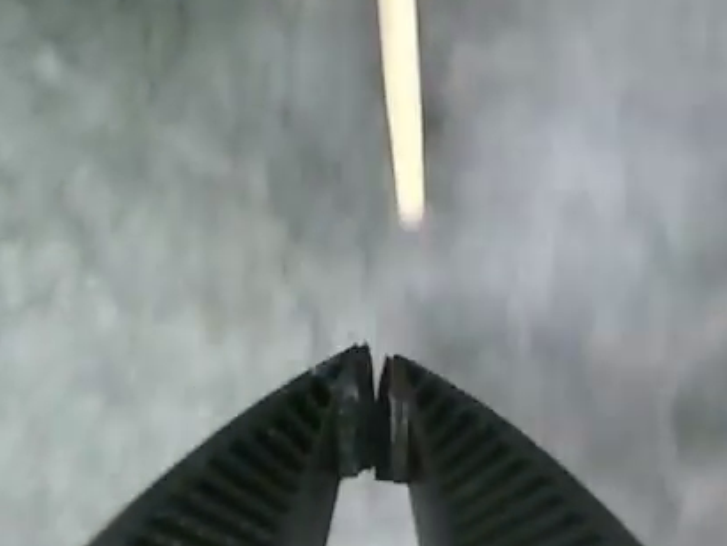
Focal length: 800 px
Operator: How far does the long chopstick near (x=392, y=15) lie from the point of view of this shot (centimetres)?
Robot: Roughly 13.6 centimetres
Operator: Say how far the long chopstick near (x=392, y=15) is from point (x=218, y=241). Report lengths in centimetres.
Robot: Roughly 5.4 centimetres
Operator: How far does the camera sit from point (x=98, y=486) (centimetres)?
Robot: Roughly 18.0 centimetres
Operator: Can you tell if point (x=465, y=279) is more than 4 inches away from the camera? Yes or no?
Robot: Yes
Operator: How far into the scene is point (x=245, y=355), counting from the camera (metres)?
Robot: Roughly 0.166 metres
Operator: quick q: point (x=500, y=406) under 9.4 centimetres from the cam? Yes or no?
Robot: No
